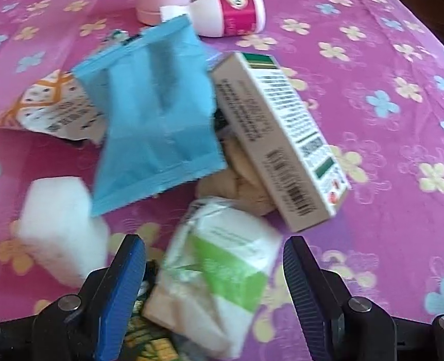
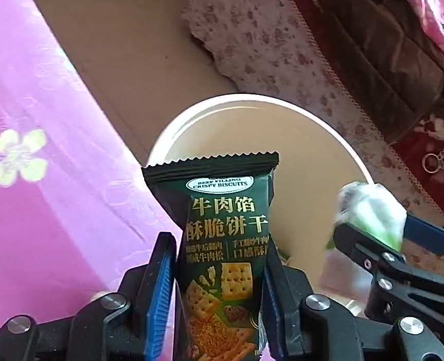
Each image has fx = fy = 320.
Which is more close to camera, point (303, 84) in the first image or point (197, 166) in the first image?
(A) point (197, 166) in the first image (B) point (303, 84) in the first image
(A) point (197, 166) in the first image
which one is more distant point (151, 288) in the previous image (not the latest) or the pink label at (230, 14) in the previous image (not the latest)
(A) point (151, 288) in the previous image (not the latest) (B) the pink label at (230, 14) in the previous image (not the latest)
(B) the pink label at (230, 14) in the previous image (not the latest)
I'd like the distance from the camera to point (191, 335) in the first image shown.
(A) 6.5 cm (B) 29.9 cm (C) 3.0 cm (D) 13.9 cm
(D) 13.9 cm
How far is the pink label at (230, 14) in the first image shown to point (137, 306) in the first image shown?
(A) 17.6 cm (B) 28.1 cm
(B) 28.1 cm
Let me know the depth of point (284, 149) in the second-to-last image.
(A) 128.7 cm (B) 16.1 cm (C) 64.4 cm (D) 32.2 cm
(B) 16.1 cm
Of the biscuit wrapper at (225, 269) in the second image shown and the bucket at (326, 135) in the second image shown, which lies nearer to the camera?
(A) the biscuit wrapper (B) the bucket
(A) the biscuit wrapper
